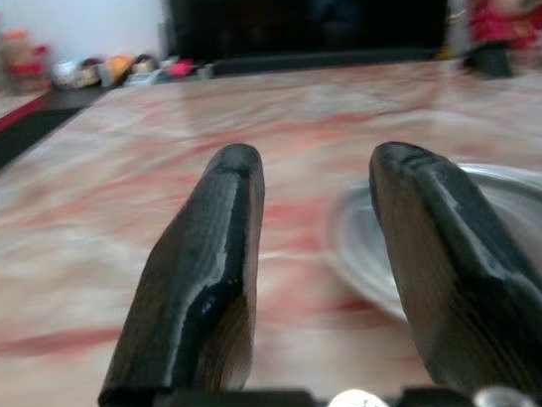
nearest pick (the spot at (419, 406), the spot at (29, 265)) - the spot at (419, 406)
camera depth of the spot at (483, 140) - 47.0 cm
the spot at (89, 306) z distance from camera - 27.1 cm
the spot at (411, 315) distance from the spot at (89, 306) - 24.8 cm
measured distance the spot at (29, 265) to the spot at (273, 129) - 34.8 cm
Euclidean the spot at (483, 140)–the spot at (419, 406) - 48.0 cm
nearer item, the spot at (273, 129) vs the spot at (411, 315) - the spot at (411, 315)
